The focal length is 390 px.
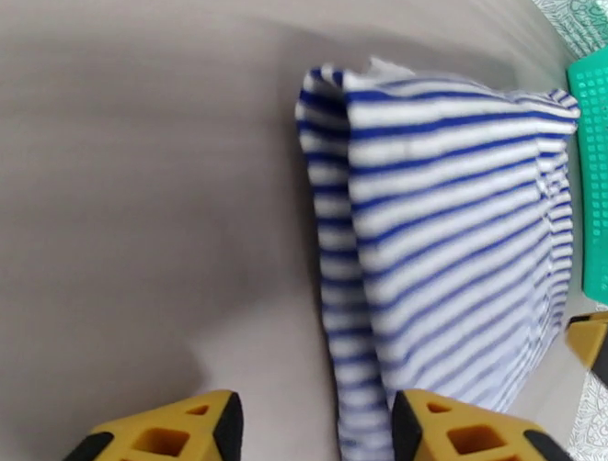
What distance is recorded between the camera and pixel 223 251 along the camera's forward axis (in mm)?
103

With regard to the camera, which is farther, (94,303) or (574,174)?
(574,174)

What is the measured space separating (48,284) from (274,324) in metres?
0.066

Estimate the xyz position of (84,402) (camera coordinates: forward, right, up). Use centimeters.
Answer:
(7.7, -5.5, -4.3)

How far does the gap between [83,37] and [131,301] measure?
6.9 centimetres

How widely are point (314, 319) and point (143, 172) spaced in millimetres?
69

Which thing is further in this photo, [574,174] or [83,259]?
[574,174]

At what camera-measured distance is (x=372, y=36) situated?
5.57 inches

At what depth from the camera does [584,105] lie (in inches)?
13.22

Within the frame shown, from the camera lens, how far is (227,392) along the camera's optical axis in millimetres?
85

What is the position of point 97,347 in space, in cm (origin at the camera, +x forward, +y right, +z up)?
(8.1, -5.0, -2.9)

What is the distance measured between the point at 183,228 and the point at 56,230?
0.033m

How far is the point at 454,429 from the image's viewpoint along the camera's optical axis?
0.219ft

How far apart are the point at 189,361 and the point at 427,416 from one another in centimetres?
6.2

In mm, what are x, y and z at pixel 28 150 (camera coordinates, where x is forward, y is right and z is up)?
(70, -64, 18)

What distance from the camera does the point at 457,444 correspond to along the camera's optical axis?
69mm

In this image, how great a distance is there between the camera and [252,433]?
10.7 centimetres

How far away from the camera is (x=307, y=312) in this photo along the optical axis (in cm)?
12.0

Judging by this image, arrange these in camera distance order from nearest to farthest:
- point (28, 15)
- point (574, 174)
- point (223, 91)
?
point (28, 15) < point (223, 91) < point (574, 174)

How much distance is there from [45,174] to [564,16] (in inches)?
20.82

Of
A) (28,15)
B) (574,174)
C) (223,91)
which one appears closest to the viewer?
(28,15)

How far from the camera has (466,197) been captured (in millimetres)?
142

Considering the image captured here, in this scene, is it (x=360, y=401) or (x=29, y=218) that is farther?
(x=360, y=401)
